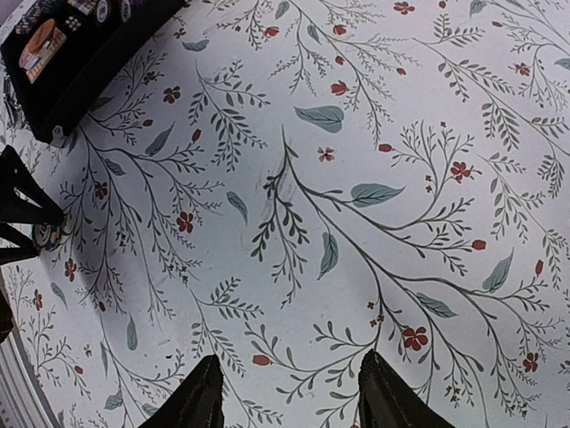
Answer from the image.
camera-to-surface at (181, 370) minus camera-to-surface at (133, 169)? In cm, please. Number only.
-3.2
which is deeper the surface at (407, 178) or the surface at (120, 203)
surface at (120, 203)
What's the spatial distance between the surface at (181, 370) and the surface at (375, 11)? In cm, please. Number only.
30.4
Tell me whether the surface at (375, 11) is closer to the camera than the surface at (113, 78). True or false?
true
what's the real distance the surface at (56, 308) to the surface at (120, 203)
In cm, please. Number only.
12.0
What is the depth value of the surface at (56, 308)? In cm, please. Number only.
21.2
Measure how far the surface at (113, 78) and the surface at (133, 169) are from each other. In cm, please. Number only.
10.6
